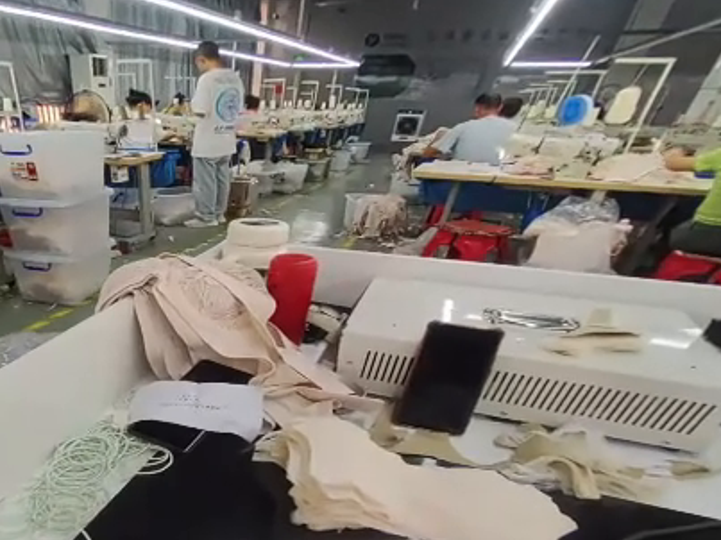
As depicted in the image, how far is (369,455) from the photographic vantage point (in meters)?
0.474

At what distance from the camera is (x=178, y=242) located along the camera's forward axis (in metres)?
4.093

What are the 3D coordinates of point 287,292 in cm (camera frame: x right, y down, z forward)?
(-9.6, 3.6, 76.8)

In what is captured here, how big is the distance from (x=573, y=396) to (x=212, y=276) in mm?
437

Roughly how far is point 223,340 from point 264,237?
0.287m

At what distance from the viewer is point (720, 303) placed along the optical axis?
3.002ft

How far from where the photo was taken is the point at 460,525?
1.479 feet

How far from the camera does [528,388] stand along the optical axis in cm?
67.4

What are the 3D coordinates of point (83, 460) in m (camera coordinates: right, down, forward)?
(-0.249, 0.225, 0.439)

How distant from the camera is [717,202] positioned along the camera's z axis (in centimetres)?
332.8

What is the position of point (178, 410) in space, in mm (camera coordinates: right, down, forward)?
(-174, 178, 514)

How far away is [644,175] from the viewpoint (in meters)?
3.767

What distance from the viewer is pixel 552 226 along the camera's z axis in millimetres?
3320

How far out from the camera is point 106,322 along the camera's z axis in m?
0.558
